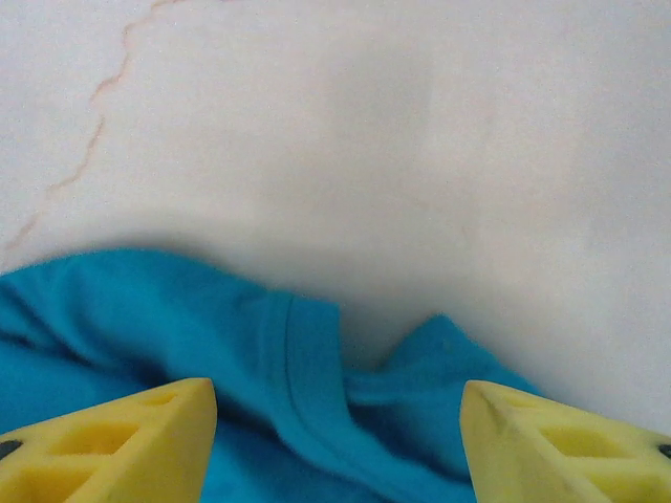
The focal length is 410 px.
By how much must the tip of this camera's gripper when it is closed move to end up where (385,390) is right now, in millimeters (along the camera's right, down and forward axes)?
(14, 9, 32)

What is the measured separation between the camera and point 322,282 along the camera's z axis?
133 millimetres

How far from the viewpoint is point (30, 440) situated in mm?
65

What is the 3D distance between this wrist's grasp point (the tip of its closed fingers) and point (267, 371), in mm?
36

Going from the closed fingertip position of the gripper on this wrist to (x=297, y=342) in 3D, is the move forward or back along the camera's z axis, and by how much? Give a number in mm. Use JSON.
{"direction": "forward", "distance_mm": 29}

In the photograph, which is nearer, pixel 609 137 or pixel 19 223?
pixel 609 137

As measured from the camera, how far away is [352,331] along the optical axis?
13.8cm

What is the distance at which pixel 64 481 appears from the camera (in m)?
0.06

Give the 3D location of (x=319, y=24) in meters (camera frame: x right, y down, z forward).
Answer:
(-0.004, -0.059, 0.107)

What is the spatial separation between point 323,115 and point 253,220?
38 mm

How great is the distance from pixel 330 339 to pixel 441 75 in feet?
0.26

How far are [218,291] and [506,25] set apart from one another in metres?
0.11

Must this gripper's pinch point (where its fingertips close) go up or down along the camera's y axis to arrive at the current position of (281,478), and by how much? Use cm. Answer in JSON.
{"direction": "down", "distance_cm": 4.1}

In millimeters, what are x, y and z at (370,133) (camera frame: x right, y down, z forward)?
(10, -33, 115)

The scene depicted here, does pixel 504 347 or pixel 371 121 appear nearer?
pixel 371 121

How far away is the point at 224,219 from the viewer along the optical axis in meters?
0.13

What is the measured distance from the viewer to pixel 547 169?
11.5 centimetres

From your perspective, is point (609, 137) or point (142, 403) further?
point (609, 137)

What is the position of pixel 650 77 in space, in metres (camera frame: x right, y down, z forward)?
(0.081, -0.045, 0.105)

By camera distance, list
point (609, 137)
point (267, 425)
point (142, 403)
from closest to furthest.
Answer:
point (142, 403) < point (609, 137) < point (267, 425)

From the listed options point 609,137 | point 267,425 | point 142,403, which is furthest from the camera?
point 267,425

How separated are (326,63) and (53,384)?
0.435ft

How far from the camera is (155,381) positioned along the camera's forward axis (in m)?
0.14

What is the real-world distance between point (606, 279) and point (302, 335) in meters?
0.09

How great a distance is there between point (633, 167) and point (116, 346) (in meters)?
0.16

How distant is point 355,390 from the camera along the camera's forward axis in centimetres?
12.6

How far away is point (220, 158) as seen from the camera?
0.12 metres
